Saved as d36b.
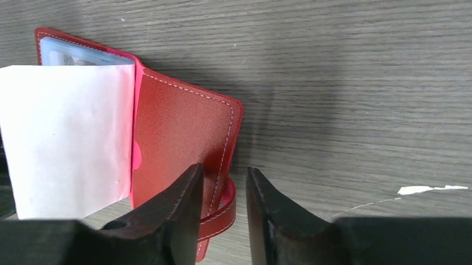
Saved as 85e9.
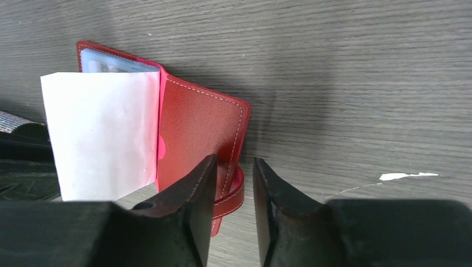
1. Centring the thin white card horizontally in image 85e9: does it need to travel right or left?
Right.
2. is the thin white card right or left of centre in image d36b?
Left.
